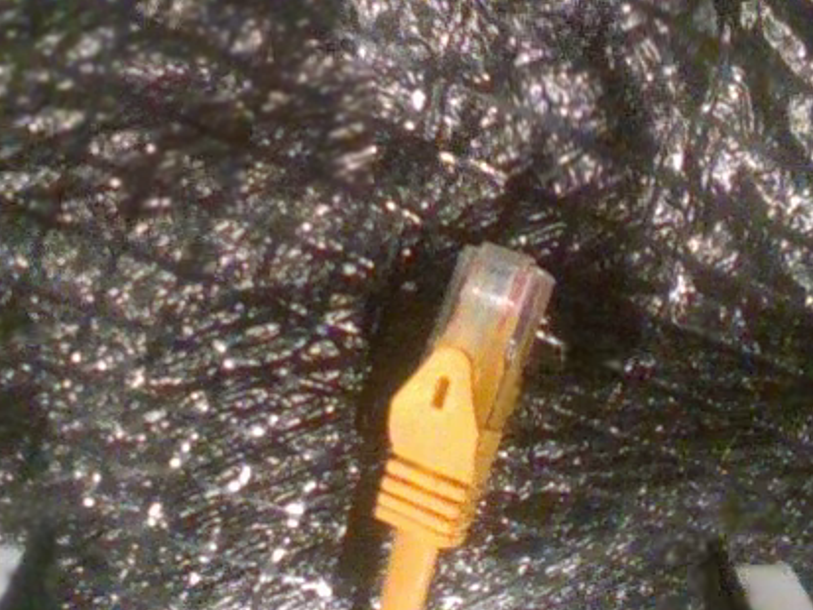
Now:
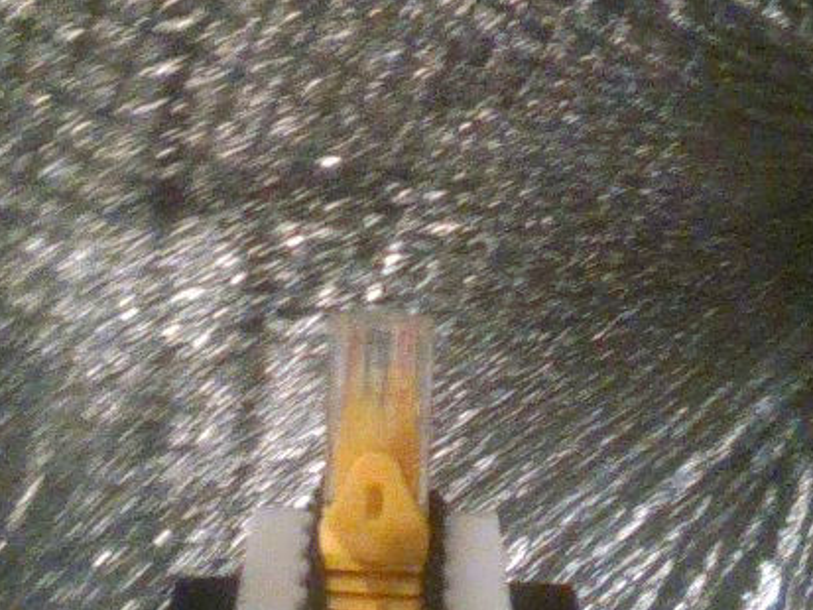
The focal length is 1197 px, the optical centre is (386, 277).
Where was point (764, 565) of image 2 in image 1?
out of view
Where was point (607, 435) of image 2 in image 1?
out of view
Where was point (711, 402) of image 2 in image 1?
out of view
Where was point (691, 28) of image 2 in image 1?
out of view
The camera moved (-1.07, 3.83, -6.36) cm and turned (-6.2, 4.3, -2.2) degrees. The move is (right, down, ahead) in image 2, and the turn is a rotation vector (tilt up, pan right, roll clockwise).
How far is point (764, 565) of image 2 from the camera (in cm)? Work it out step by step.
Match in image 1: out of view, so can't triangulate
Depth by eye ≈ 28.9 cm
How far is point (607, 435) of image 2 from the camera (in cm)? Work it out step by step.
Match in image 1: out of view, so can't triangulate
Depth by eye ≈ 26.9 cm
